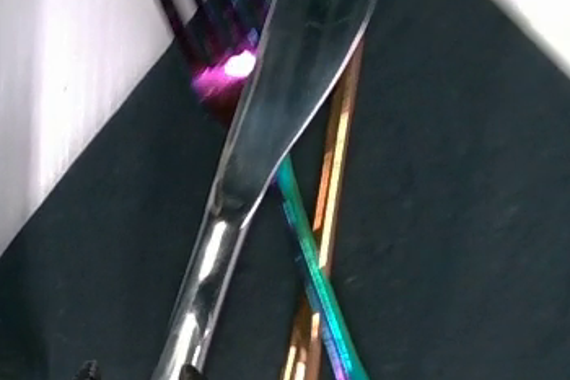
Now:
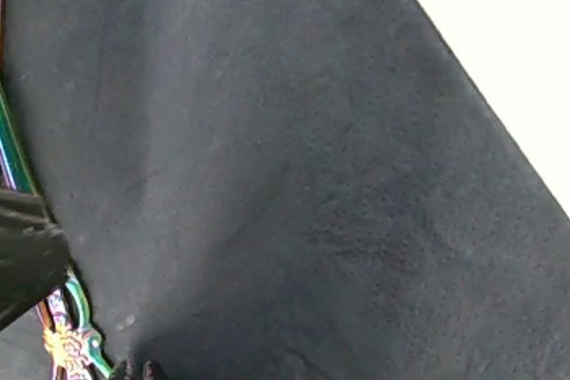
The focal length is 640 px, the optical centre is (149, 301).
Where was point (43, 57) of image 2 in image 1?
[370, 262]
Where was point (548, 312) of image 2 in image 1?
out of view
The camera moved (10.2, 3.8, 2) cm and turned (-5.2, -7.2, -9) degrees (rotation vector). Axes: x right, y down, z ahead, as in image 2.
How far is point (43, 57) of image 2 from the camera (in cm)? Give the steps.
Same point in image 1: (370, 262)
Lens distortion: small
Corrected for the turn = (370, 262) rotated by (5.2, 7.2, 9) degrees = (475, 244)
Parallax in x = 475 - 43 = 432 px
Pixels from centre = 475 - 149 = 326 px
Depth = (focal length · move right - pixels from centre · move ahead) / parallax = (640 · 10.2 - 326 · 2) / 432 = (6528 - 652) / 432 = 5876 / 432 = 13.6 cm
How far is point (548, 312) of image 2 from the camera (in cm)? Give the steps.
Same point in image 1: out of view, so can't triangulate
Estimated depth ≈ 11.0 cm
